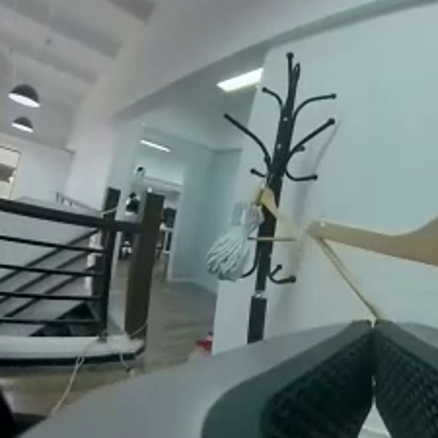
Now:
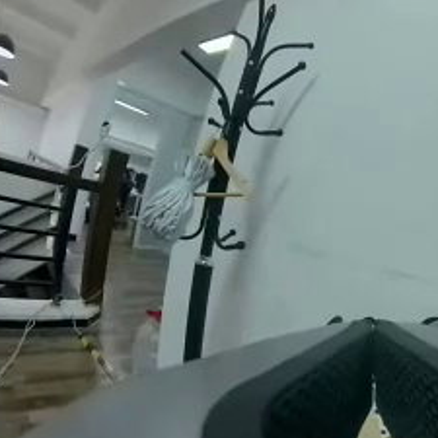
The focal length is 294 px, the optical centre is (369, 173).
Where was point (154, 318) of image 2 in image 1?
[204, 347]
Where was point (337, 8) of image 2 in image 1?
[352, 56]
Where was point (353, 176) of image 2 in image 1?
[383, 210]
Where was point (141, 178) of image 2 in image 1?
[168, 212]
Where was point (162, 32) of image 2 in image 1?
[185, 79]
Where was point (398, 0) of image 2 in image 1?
[406, 46]
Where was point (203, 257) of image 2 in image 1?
[258, 291]
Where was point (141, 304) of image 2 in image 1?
[183, 335]
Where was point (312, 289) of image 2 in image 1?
[355, 311]
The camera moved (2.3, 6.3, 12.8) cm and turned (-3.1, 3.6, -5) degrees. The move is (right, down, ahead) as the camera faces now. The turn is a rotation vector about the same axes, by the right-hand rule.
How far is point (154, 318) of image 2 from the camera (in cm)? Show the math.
Same point in image 1: (204, 347)
Lens distortion: too large to triangulate
Estimated depth ≈ 118.2 cm
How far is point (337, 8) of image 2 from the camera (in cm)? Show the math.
Same point in image 1: (352, 56)
Lens distortion: too large to triangulate
Estimated depth ≈ 105.8 cm
